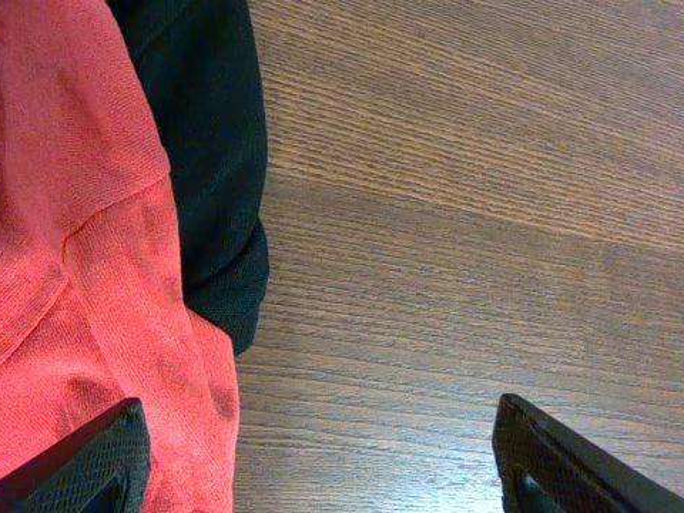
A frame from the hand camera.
Estimate how far from the lens the spot at (574, 329) is.
1: 31.2 inches
2: 16.2 inches
3: 8.4 inches
4: 4.4 inches
3

What's the range from the camera to the spot at (556, 358)?
1: 5.4 inches
2: 19.7 inches
3: 8.3 inches
4: 12.8 inches
3

depth of the spot at (379, 480)
1: 3.5 inches
2: 5.0 inches
3: 7.4 inches
3

camera to the spot at (262, 446) distance pls
1: 1.7 inches
2: 3.4 inches
3: 6.8 inches
3

